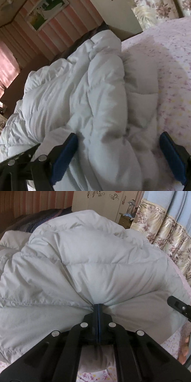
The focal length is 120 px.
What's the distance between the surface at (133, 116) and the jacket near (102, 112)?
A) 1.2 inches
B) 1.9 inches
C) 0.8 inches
A
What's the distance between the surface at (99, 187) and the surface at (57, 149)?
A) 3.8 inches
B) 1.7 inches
B
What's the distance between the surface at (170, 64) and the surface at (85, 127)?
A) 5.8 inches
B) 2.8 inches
A
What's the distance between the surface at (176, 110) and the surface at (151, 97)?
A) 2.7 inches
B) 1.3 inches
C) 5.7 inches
B
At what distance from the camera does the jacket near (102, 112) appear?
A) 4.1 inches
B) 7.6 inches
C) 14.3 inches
A
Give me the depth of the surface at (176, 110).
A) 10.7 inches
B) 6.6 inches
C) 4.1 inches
C
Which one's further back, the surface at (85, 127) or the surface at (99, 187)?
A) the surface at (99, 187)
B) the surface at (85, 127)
B
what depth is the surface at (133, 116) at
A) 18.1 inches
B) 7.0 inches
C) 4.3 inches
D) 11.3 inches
C
